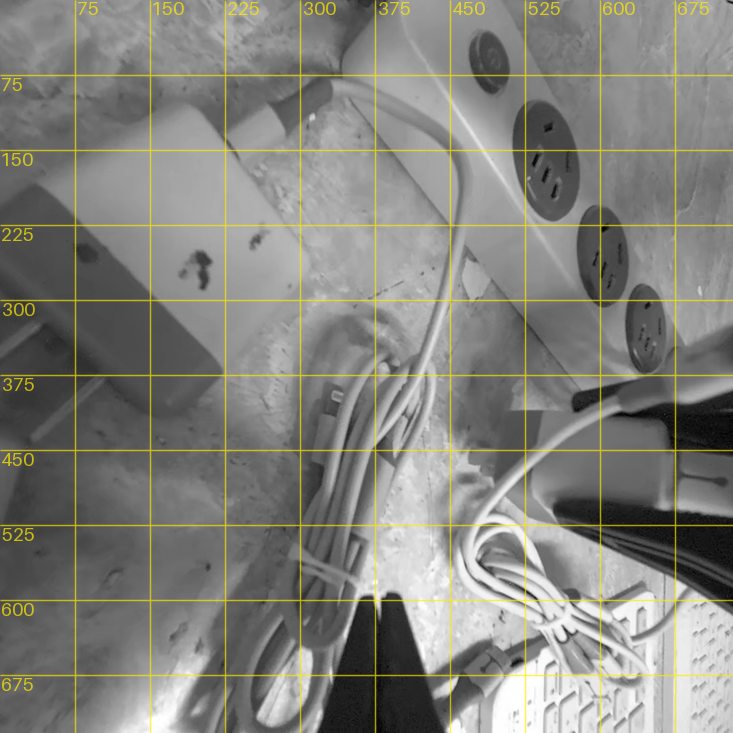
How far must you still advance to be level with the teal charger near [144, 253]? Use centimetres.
1.1 cm
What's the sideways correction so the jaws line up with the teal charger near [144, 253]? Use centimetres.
Left 4.1 cm
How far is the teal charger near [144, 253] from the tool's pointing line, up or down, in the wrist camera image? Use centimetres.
Up 7.3 cm
